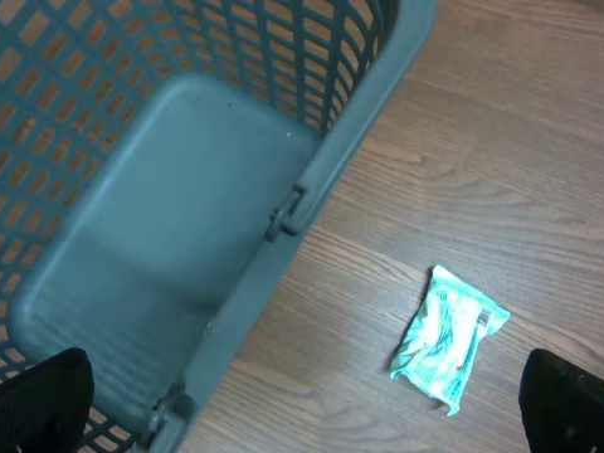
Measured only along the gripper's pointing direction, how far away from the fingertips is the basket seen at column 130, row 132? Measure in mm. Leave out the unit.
396

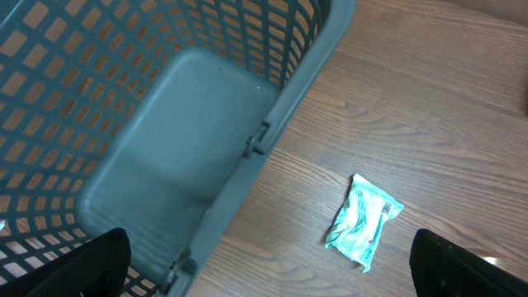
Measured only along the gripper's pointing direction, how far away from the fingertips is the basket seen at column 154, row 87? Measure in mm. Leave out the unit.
395

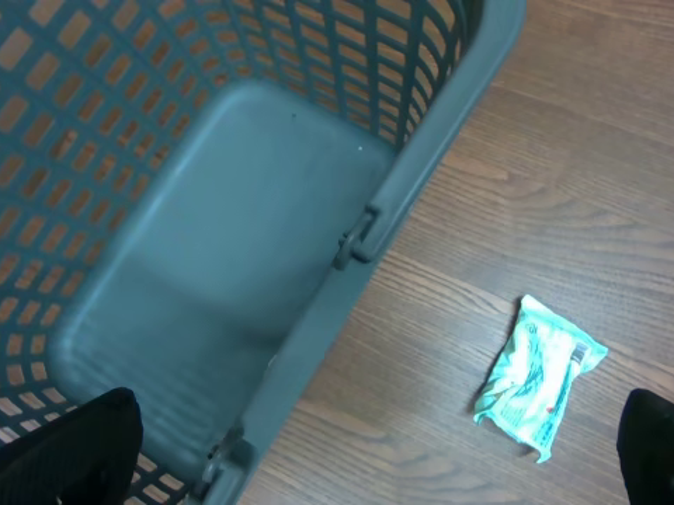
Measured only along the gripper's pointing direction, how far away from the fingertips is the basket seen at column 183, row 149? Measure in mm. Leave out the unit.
395

